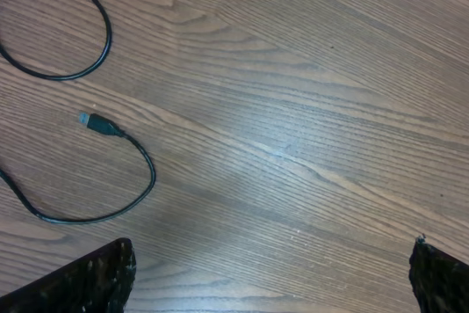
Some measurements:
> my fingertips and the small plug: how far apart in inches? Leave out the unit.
11.2
